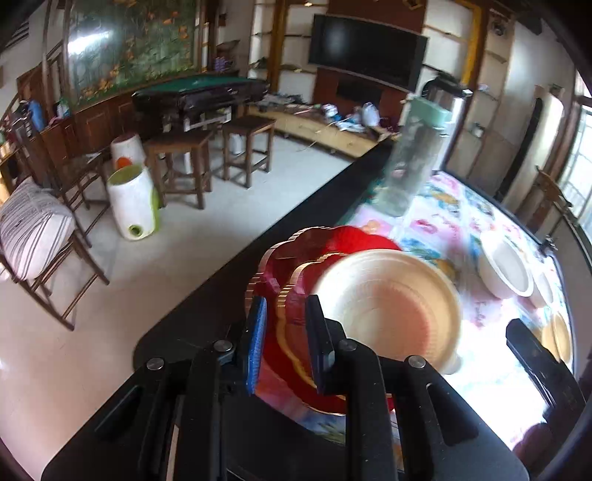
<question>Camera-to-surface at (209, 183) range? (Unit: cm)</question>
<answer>155</answer>
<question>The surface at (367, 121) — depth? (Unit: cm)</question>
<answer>205</answer>
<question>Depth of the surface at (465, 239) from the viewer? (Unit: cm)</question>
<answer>36</answer>
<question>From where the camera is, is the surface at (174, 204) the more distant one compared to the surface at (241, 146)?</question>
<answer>no</answer>
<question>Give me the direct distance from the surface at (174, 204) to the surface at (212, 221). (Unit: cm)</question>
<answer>36</answer>
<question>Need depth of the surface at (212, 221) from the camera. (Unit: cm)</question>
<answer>138</answer>
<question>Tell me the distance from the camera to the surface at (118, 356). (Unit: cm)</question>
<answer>73</answer>
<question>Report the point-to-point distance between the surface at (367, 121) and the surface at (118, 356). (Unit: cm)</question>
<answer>275</answer>
